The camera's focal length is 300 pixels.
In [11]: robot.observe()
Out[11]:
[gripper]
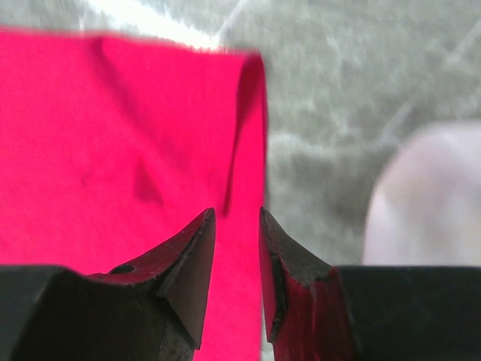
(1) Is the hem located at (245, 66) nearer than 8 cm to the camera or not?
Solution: no
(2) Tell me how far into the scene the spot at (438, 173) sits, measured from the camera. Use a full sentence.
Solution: Judging by eye, the spot at (438, 173) is 10.2 cm from the camera.
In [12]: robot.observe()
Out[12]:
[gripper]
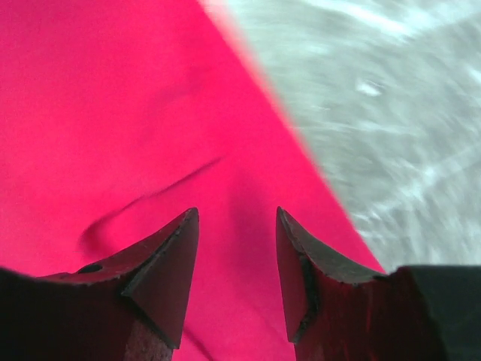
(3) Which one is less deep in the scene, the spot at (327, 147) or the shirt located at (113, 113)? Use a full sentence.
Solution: Of the two, the spot at (327, 147) and the shirt located at (113, 113), the one nearest the camera is the shirt located at (113, 113).
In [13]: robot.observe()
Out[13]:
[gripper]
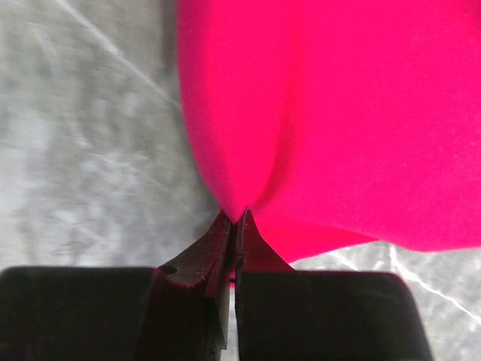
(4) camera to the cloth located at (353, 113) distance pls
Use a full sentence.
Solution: The distance from the camera to the cloth located at (353, 113) is 14.4 cm.
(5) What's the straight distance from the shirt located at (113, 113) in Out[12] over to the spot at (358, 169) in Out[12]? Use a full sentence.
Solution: The straight-line distance between the shirt located at (113, 113) in Out[12] and the spot at (358, 169) in Out[12] is 17.5 cm.
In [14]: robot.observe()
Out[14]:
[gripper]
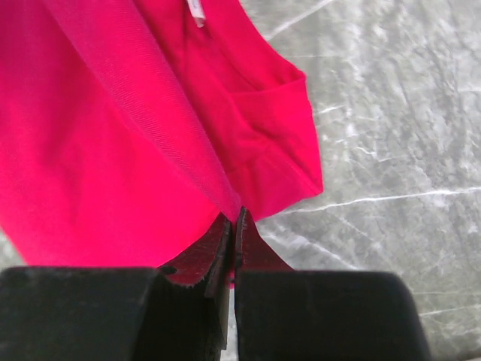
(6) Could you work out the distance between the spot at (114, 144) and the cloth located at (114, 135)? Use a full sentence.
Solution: The 3D distance between the spot at (114, 144) and the cloth located at (114, 135) comes to 0.6 cm.
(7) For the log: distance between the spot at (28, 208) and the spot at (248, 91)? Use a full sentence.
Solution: The vector from the spot at (28, 208) to the spot at (248, 91) has a length of 18.0 cm.
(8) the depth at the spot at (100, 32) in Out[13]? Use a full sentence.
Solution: The photo places the spot at (100, 32) in Out[13] at a depth of 10.8 cm.
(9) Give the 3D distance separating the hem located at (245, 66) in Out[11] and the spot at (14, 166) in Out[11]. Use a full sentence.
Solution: The vector from the hem located at (245, 66) in Out[11] to the spot at (14, 166) in Out[11] has a length of 18.7 cm.
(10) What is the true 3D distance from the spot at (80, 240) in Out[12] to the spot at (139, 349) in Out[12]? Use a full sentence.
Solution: A straight line from the spot at (80, 240) in Out[12] to the spot at (139, 349) in Out[12] would be 15.4 cm long.
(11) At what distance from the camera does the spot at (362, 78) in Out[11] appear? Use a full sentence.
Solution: The spot at (362, 78) in Out[11] lies at roughly 17.8 cm from the camera.
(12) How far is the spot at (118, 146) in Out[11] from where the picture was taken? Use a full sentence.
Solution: The range from the camera to the spot at (118, 146) in Out[11] is 20.4 cm.
